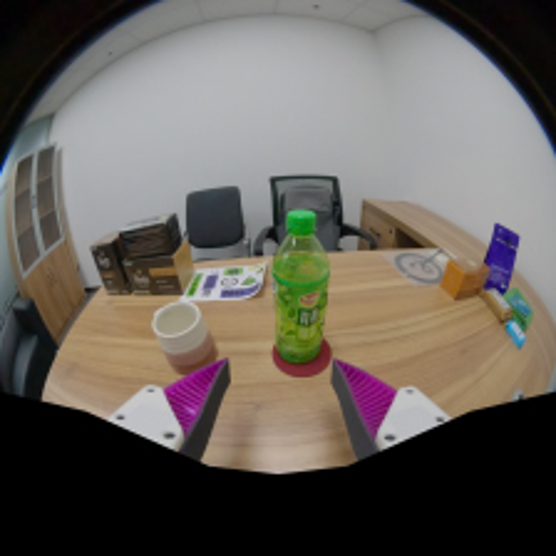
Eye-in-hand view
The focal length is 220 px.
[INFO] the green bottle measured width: 5.5 cm.
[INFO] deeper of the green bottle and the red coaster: The red coaster.
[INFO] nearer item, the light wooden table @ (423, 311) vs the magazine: The light wooden table.
